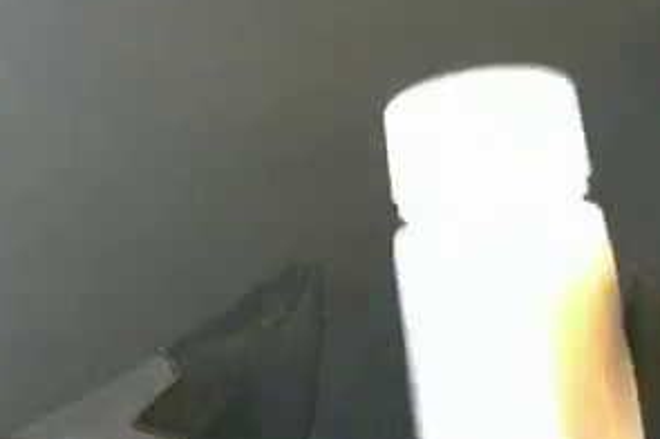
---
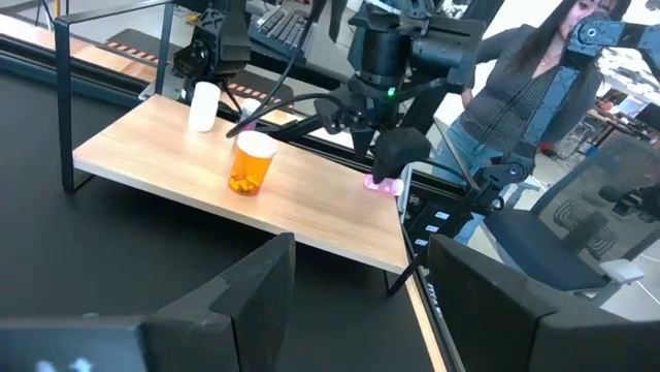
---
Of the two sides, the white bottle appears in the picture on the left.
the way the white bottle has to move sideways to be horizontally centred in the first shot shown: left.
